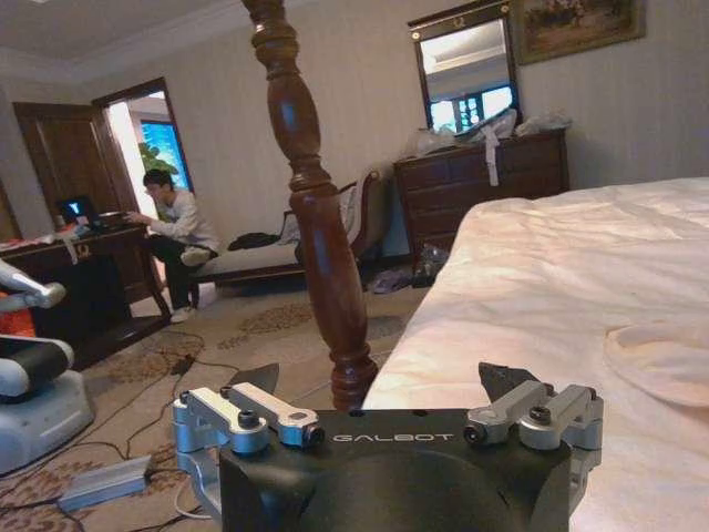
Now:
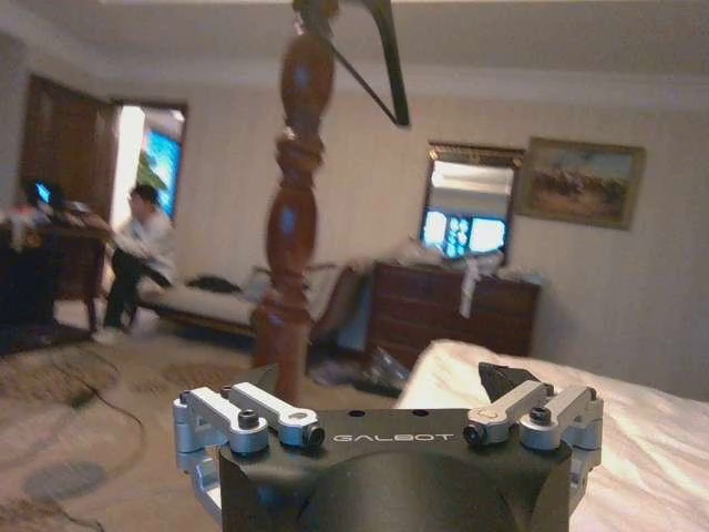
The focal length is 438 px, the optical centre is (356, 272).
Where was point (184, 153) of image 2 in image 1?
[178, 129]
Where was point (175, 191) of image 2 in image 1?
[185, 168]
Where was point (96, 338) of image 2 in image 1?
[173, 320]
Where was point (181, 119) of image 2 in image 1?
[163, 99]
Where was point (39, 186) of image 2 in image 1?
[69, 203]
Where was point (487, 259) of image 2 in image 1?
[501, 121]
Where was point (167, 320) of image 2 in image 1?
[226, 286]
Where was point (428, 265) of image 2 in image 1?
[444, 148]
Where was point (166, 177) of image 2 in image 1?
[171, 159]
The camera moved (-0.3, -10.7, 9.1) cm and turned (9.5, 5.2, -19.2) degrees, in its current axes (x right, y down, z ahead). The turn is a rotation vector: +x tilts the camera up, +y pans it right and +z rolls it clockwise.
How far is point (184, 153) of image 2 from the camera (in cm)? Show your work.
In image 1: (178, 129)
Lens distortion: small
Corrected for the turn = (178, 129) rotated by (-9.5, -5.2, 19.2) degrees = (186, 146)
Disparity in y = 146 - 153 = -7 px, too small to triangulate
Depth ~ 416.8 cm
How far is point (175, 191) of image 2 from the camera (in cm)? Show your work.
In image 1: (185, 168)
Lens distortion: small
Corrected for the turn = (185, 168) rotated by (-9.5, -5.2, 19.2) degrees = (178, 182)
Disparity in y = 182 - 191 = -9 px, too small to triangulate
Depth ~ 419.7 cm
